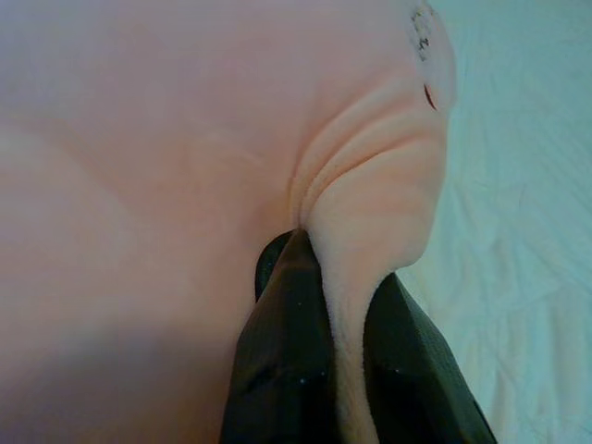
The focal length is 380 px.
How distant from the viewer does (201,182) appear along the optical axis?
0.317 feet

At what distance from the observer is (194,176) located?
9.6cm

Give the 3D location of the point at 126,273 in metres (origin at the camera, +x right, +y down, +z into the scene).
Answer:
(-0.038, 0.012, 0.083)

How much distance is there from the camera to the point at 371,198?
8.1 cm

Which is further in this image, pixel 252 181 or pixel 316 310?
pixel 252 181

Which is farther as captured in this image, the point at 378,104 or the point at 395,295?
the point at 378,104

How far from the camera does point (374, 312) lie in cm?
6.3

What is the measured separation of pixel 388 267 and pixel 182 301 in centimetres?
4.6

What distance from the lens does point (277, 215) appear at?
0.325ft

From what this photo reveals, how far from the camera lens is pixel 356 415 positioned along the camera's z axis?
2.28 inches

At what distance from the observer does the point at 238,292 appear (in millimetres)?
89

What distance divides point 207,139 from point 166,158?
0.01m

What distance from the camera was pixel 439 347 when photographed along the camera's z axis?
0.06 metres

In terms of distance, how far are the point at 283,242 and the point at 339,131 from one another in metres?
0.04

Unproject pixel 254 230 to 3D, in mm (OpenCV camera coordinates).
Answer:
(-11, 3, 97)

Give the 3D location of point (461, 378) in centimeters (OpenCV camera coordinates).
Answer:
(2.7, 2.7, 6.1)

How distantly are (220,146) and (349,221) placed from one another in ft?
0.14

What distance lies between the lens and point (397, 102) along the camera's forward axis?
0.11 m

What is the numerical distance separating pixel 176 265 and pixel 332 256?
0.130 ft

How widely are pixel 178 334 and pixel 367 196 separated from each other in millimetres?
51

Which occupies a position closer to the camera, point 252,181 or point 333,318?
point 333,318
